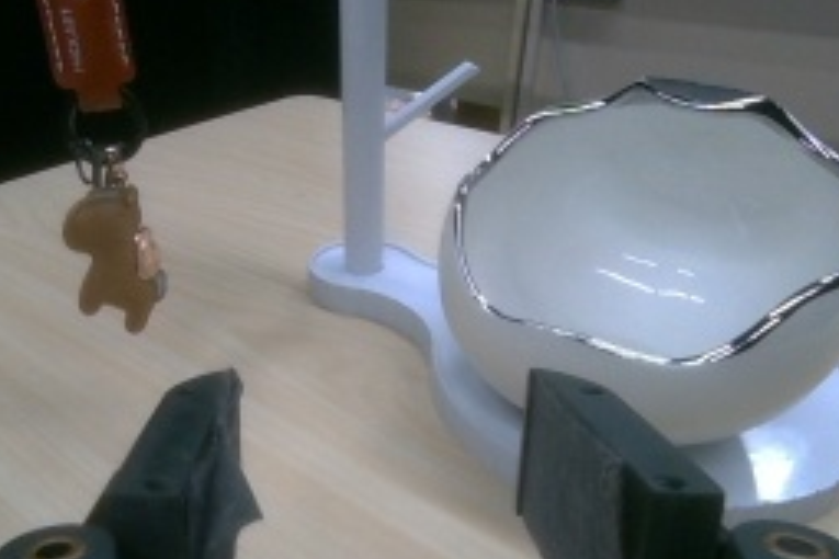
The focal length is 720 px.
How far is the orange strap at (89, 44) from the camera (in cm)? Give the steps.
True size ≈ 2.4 cm
Opposite edges: (48, 51), (126, 38)
Size in pixels = √((126 − 48)² + (51 − 38)²) = 79 px
Distance = focal length × true size / size in pixels = 720 × 2.4 / 79 = 21.9 cm
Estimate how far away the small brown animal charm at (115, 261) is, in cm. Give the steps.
True size ≈ 5.3 cm
Opposite edges: (98, 187), (132, 331)
Size in pixels = √((132 − 98)² + (331 − 187)²) = 148 px
Distance = focal length × true size / size in pixels = 720 × 5.3 / 148 = 25.8 cm
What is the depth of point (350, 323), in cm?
35.2
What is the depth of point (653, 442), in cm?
7.9
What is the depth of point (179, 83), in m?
0.736
